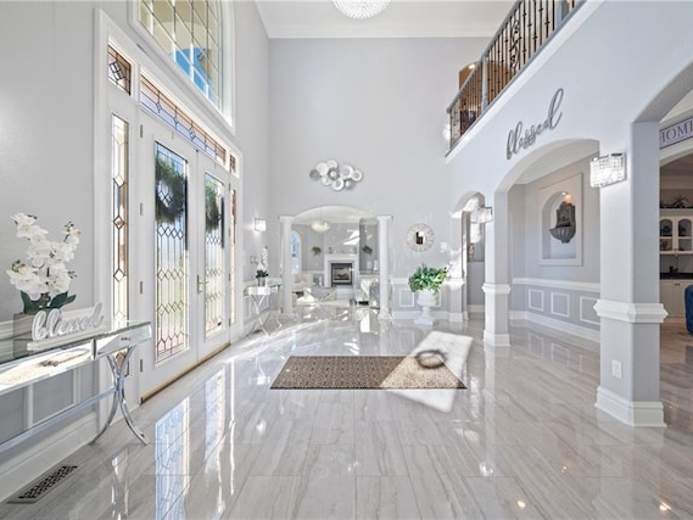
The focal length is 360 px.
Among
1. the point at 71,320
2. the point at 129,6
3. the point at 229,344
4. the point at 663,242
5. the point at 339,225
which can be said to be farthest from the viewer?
the point at 339,225

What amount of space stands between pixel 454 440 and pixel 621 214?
208 centimetres

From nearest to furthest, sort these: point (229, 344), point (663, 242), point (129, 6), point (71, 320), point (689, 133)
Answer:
point (71, 320), point (129, 6), point (689, 133), point (229, 344), point (663, 242)

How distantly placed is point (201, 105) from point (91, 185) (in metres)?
2.29

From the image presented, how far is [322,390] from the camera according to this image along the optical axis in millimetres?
3403

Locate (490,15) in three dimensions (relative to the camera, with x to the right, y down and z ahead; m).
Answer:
(2.92, -4.98, 7.33)

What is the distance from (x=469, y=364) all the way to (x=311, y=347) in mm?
2113

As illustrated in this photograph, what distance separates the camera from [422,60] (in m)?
7.71

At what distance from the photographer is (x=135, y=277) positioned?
2991mm

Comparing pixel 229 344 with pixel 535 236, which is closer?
pixel 229 344

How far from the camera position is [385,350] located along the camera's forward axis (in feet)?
16.3

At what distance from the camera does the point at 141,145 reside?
3.12 m

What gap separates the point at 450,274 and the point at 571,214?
2.37 m

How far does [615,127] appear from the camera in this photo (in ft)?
9.03

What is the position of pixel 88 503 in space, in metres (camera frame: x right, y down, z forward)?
(-1.29, 1.21, 1.81)

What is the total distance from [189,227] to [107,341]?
2111 mm

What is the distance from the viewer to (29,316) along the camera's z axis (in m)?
1.86

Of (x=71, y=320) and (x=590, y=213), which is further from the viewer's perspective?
(x=590, y=213)

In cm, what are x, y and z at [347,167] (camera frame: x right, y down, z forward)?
(3, -197, 770)

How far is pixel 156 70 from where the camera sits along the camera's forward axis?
3318 mm

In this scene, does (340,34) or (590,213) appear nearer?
(590,213)

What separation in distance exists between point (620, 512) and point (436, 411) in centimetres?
133

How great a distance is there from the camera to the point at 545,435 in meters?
2.49
